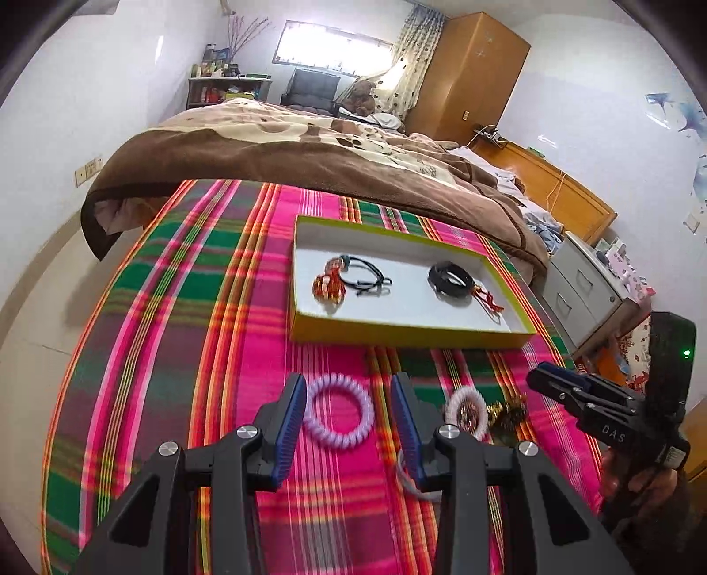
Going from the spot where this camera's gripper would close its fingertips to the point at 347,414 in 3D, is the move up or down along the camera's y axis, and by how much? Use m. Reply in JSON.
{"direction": "down", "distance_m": 0.039}

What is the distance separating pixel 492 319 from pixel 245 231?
1.067 feet

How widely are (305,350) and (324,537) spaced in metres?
0.138

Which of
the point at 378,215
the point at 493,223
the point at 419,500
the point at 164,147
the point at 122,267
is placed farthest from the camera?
the point at 493,223

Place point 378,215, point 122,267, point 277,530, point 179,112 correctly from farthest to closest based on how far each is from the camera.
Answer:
point 179,112
point 378,215
point 122,267
point 277,530

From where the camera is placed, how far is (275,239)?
301 mm

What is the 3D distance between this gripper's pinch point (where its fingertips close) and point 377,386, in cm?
8.3

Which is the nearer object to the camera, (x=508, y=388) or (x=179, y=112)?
(x=508, y=388)

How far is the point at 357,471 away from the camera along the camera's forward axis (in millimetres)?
156

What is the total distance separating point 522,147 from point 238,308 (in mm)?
2211

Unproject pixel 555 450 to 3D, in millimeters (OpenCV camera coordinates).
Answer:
(220, 152, 200)

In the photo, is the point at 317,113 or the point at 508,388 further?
the point at 317,113

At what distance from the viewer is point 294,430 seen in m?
0.092

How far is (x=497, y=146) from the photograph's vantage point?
5.532ft

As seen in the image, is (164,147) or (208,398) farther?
(164,147)

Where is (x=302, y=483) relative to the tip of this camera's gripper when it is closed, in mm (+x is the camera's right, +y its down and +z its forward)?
(-29, 72, 10)

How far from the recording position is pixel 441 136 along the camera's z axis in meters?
1.884

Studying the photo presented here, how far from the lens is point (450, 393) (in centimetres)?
22.2

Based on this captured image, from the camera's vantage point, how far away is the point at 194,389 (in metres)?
0.158

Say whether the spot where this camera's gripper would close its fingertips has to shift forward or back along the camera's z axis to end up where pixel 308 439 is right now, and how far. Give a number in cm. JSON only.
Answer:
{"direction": "forward", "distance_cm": 3.2}

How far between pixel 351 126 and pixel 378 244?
1.257 metres

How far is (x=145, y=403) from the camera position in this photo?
0.448 ft

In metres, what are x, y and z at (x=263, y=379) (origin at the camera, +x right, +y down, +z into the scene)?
(-0.062, 0.049, 0.183)

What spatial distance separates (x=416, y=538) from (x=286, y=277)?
0.818 feet

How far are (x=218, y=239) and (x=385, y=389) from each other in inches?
9.24

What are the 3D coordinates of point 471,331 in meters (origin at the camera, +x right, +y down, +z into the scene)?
(0.114, 0.020, 0.237)

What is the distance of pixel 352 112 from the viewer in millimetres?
2140
